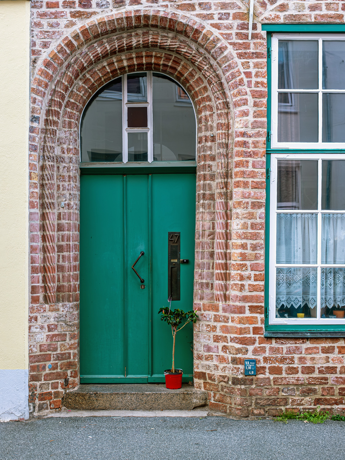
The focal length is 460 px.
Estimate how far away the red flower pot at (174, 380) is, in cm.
452.0
